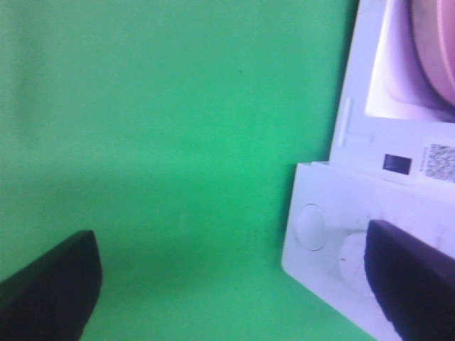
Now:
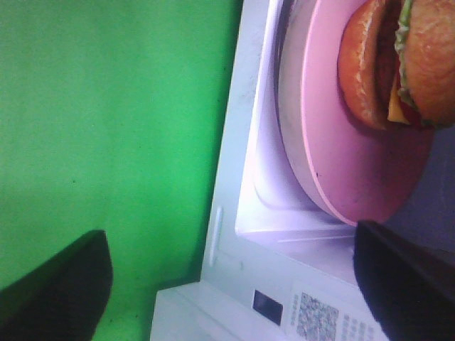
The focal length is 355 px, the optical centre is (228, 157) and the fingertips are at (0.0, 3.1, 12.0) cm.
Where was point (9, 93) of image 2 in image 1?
out of view
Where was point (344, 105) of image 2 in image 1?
out of view
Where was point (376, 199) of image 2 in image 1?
out of view
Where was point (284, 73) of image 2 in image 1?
out of view
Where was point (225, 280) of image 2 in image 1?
[356, 155]
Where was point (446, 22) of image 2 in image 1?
out of view
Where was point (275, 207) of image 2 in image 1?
[400, 100]
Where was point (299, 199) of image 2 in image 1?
[421, 98]
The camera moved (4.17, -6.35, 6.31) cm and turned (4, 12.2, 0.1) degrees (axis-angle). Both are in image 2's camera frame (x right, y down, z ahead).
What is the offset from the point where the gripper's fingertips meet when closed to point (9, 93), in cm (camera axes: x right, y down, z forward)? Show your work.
Same point in image 1: out of view, so can't triangulate
Depth: about 18.8 cm
Right of the camera: about -11.4 cm
Down from the camera: about -3.4 cm
Offset = (right, down, depth) - fingertips = (-11.4, -3.4, 18.8) - (0.0, 3.1, 12.0) = (-11.4, -6.5, 6.8) cm
Between the fingers? no
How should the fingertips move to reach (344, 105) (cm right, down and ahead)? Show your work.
Same point in image 1: out of view, so can't triangulate
Depth: about 28.8 cm
Right of the camera = (x - centre x) * depth / focal length = (344 - 228) * 28.8 / 355 = 9.4 cm
Down from the camera = (y - centre y) * depth / focal length = (105 - 157) * 28.8 / 355 = -4.2 cm
Offset = (right, down, depth) - fingertips = (9.4, -4.2, 28.8) - (0.0, 3.1, 12.0) = (9.4, -7.3, 16.8) cm
Between the fingers? no
